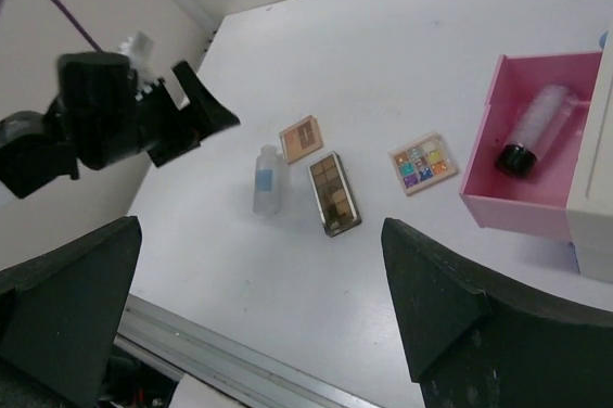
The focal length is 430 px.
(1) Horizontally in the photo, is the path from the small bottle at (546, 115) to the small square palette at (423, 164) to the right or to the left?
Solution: left
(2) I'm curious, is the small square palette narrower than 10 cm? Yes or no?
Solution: yes
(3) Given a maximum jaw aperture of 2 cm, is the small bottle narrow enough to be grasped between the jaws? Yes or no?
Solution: no
